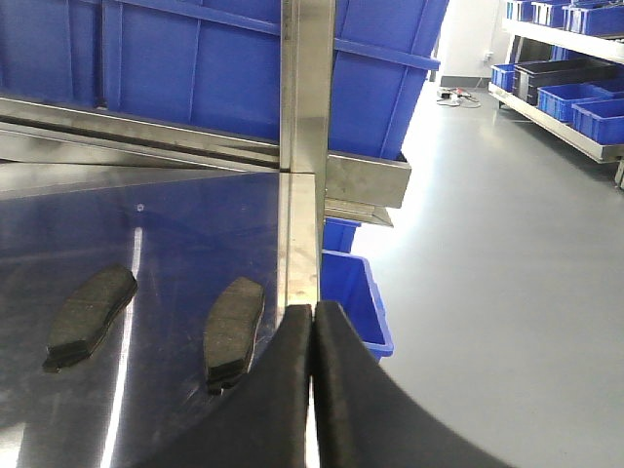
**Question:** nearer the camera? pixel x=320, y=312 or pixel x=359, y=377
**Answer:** Pixel x=359, y=377, it seems.

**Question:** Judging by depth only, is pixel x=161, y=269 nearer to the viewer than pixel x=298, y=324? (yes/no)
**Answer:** No

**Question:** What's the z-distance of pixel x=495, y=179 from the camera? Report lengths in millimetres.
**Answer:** About 2853 millimeters.

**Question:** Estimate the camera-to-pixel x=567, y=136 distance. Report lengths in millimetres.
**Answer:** Close to 3114 millimeters.

